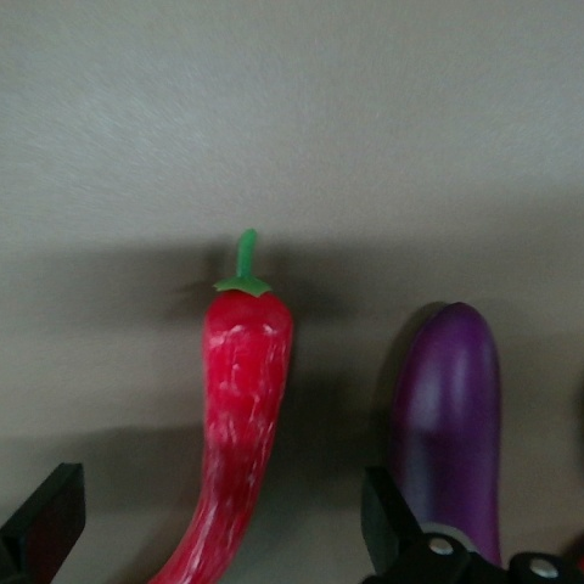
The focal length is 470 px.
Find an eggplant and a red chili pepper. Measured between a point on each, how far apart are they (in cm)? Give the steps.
Eggplant: at (447, 406), depth ≈ 16.6 cm
Red chili pepper: at (248, 327), depth ≈ 15.5 cm
Difference in the image plane ≈ 7.6 cm
Depth difference = 16.6 - 15.5 = 1.1 cm
Straight-line distance = √(difference in the image plane² + depth difference²) = √(7.6² + 1.1²) = 7.7 cm
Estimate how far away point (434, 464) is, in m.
0.169
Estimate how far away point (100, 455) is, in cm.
18.3
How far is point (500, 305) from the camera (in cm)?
18.7
